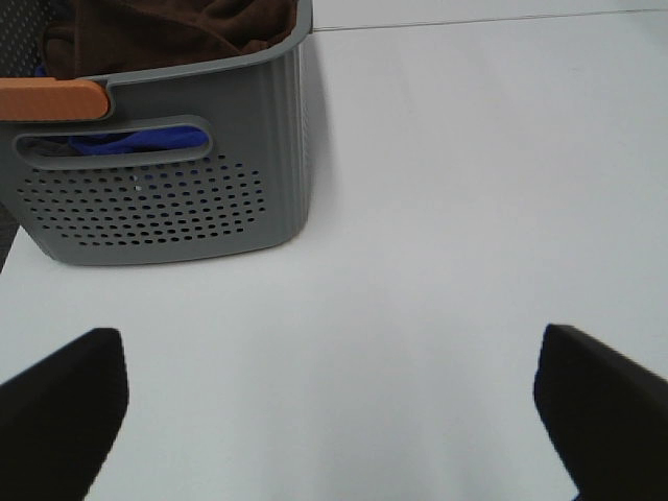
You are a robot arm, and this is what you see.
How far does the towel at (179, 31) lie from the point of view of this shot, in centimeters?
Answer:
Roughly 46.9 cm.
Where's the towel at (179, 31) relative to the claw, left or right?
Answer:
Left.
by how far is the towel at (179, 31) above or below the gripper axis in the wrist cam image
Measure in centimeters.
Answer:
7.2 cm up.
